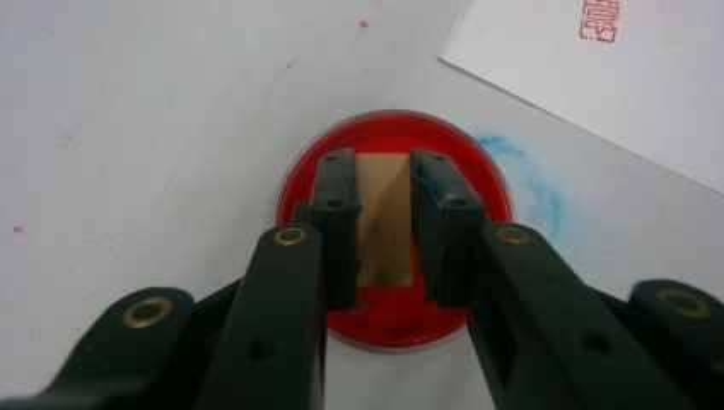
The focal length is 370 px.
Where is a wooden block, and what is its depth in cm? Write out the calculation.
Pixel: (383, 168)
Edges: (382, 154), (385, 285)
Size in pixels = sqrt((385 - 382)**2 + (285 - 154)**2) = 131 px
Actual size ~ 3.6 cm
Distance = focal length * actual size / size in pixels = 370 * 3.6 / 131 = 10.2 cm
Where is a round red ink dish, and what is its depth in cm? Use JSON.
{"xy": [395, 322], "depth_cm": 11.6}
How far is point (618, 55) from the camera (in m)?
0.138
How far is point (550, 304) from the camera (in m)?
0.059
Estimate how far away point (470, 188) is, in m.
0.086
